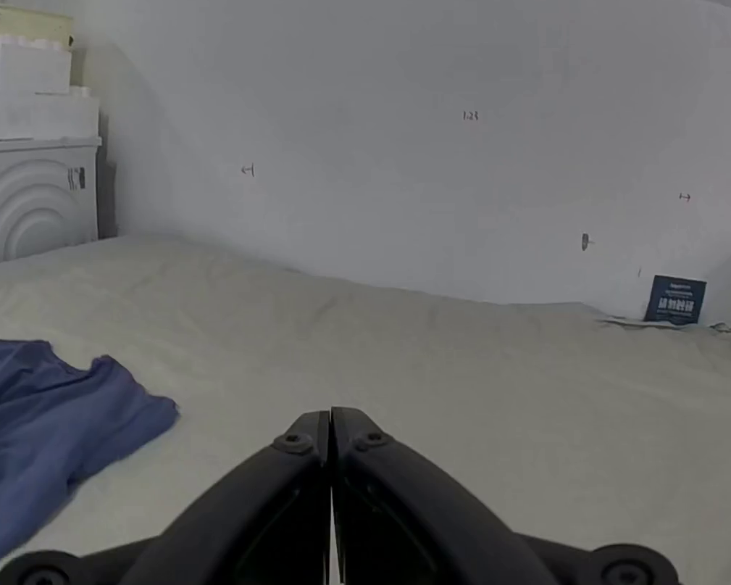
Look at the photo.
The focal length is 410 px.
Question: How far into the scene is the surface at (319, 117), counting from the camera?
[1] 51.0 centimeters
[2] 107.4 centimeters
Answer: 2

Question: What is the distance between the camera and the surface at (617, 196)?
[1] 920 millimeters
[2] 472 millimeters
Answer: 1

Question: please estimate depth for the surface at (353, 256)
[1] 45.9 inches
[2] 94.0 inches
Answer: 1

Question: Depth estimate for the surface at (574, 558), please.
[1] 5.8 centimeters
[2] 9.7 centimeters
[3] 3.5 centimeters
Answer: 1

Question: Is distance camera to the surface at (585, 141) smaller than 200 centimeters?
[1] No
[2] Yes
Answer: 2

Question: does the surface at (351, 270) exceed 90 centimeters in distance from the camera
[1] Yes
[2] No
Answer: 1

